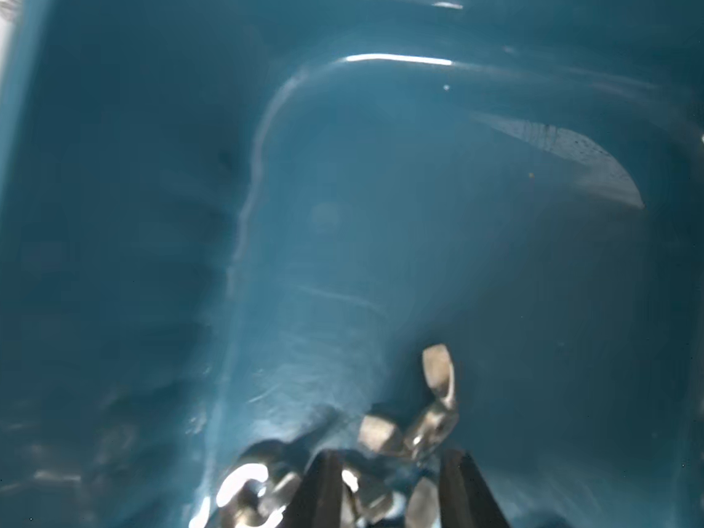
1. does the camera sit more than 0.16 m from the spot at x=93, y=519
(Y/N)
N
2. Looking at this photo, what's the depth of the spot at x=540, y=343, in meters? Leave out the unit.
0.113
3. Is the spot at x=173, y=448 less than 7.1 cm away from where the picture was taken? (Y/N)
N
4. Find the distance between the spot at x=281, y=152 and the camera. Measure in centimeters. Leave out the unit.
12.6
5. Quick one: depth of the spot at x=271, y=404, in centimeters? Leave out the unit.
12.7
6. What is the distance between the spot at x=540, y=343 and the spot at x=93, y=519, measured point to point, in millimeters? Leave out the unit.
116
